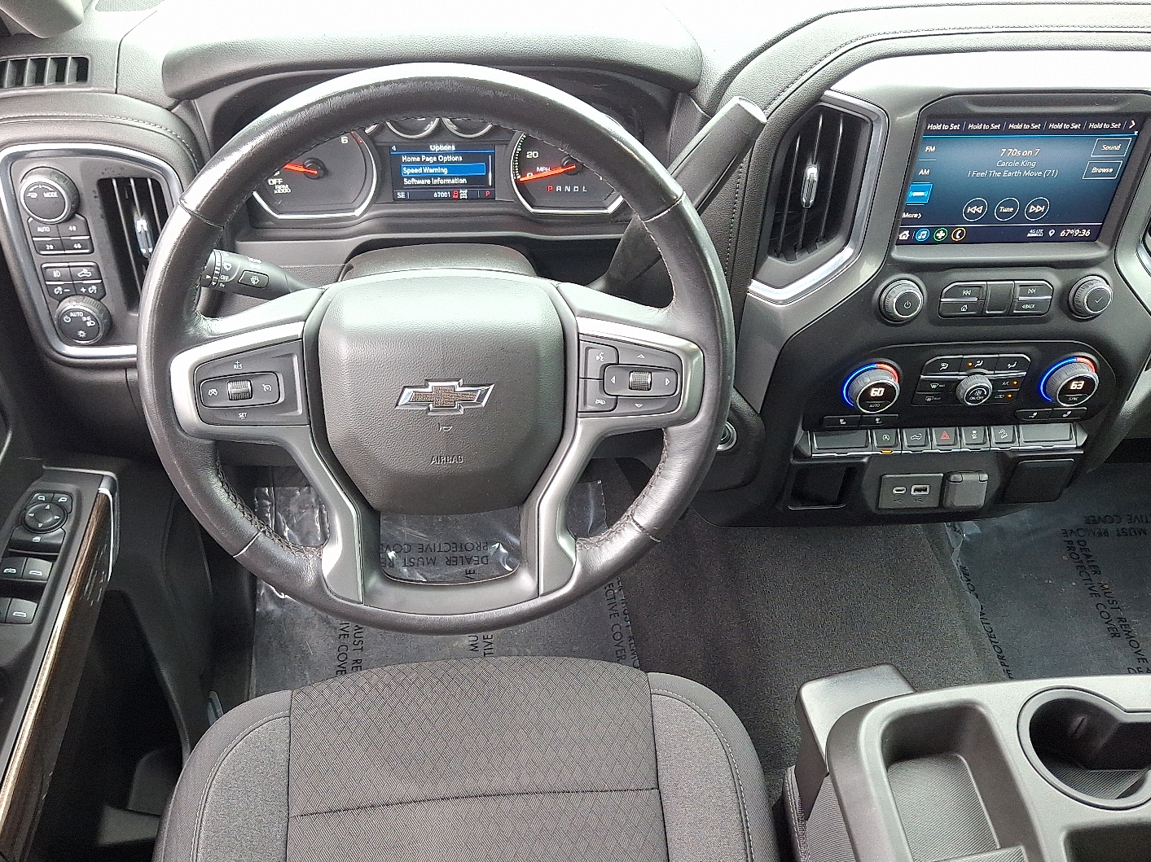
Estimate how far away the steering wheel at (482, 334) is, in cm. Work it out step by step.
Edge pixels: (138, 349), (734, 349)
Actual size ≈ 40.0 cm
Size in pixels = 734 − 138 = 596 px
Focal length ≈ 940 px
Depth = focal length × actual size / size in pixels = 940 × 40.0 / 596 = 63.1 cm
